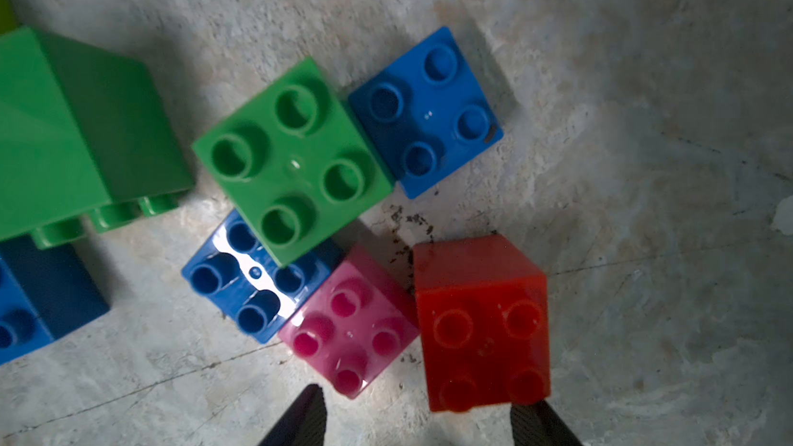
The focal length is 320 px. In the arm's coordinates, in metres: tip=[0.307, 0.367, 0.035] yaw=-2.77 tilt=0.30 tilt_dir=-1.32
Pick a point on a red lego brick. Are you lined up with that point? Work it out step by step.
Red lego brick: at (481, 286)
Going straight down, the gripper lands at: (410, 351)
Offset right in the picture ~ 0.014 m
Offset up in the picture ~ 0.039 m
Picture right, in the arm's axes = (cos(yaw), sin(yaw)) = (cos(-2.77), sin(-2.77)) = (-0.932, -0.363)
Picture up, in the arm's axes = (-sin(yaw), cos(yaw)) = (0.363, -0.932)
Move = offset right * picture right + offset up * picture up = 0.014 * (-0.932, -0.363) + 0.039 * (0.363, -0.932) = (0.001, -0.041) m
New position = tip + move = (0.307, 0.367) + (0.001, -0.041) = (0.308, 0.326) m
Length of the move = sqrt(0.001**2 + (-0.041)**2) = 0.041 m
Lined up (within 0.02 m)? 0.041 >= 0.02, so no
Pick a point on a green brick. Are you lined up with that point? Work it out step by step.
Green brick: at (289, 156)
Going straight down, the gripper lands at: (410, 351)
Offset right in the picture ~ -0.027 m
Offset up in the picture ~ 0.066 m
Picture right, in the arm's axes = (cos(yaw), sin(yaw)) = (cos(-2.77), sin(-2.77)) = (-0.932, -0.363)
Picture up, in the arm's axes = (-sin(yaw), cos(yaw)) = (0.363, -0.932)
Move = offset right * picture right + offset up * picture up = -0.027 * (-0.932, -0.363) + 0.066 * (0.363, -0.932) = (0.049, -0.052) m
New position = tip + move = (0.307, 0.367) + (0.049, -0.052) = (0.356, 0.315) m
Length of the move = sqrt(0.049**2 + (-0.052)**2) = 0.071 m
Lined up (within 0.02 m)? 0.071 >= 0.02, so no
